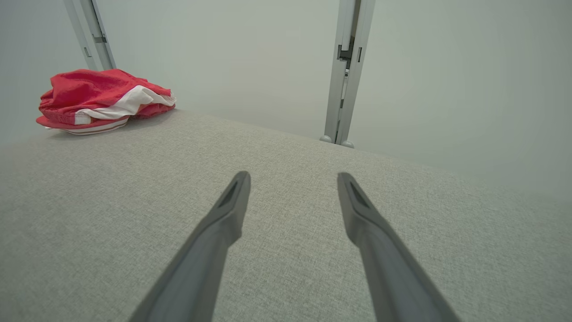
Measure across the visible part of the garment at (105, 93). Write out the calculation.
True size: about 10.7 cm
Edges: (105, 70), (106, 131)
Size in pixels = sqrt((106 - 105)^2 + (131 - 70)^2) = 61 px
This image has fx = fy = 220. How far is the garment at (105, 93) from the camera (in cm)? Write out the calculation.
Distance = focal length * true size / size in pixels = 220 * 10.7 / 61 = 38.6 cm
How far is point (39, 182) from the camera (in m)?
0.278
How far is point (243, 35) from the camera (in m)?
0.654
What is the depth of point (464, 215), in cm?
24.8
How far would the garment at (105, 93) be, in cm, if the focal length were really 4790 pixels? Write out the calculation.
Distance = focal length * true size / size in pixels = 4790 * 10.7 / 61 = 840.2 cm
